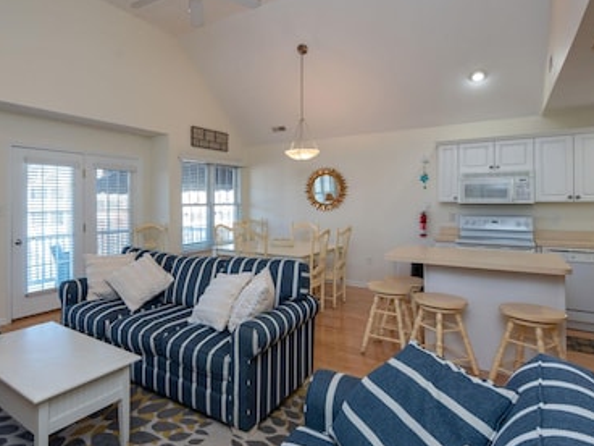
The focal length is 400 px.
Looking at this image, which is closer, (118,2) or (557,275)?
(557,275)

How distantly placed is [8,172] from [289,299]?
3367 millimetres

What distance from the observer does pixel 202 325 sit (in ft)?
8.79

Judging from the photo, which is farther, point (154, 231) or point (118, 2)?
point (154, 231)

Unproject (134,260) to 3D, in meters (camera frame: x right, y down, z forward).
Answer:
(-1.45, 0.33, 3.34)

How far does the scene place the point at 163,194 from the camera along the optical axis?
5.49m

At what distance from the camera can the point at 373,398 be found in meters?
1.46

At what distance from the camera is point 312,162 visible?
674 centimetres

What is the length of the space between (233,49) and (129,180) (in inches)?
91.8

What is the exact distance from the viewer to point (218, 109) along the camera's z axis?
20.7 feet

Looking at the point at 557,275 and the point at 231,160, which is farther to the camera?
the point at 231,160

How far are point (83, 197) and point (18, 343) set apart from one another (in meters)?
2.81

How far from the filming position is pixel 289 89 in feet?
18.6

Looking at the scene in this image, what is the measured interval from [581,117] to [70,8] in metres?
5.93

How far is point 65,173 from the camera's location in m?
4.42

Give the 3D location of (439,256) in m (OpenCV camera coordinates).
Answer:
(1.07, 0.24, 3.43)

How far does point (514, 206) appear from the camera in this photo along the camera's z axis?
5476 mm

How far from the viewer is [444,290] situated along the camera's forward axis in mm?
3532

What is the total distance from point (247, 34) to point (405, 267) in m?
3.81

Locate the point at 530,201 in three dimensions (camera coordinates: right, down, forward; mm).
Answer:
(2600, -298, 5130)

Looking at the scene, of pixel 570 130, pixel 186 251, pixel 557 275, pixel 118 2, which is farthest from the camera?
pixel 186 251

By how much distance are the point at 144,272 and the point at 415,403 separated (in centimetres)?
238

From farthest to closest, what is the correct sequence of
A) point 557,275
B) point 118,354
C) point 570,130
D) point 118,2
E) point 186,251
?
point 186,251
point 570,130
point 118,2
point 557,275
point 118,354
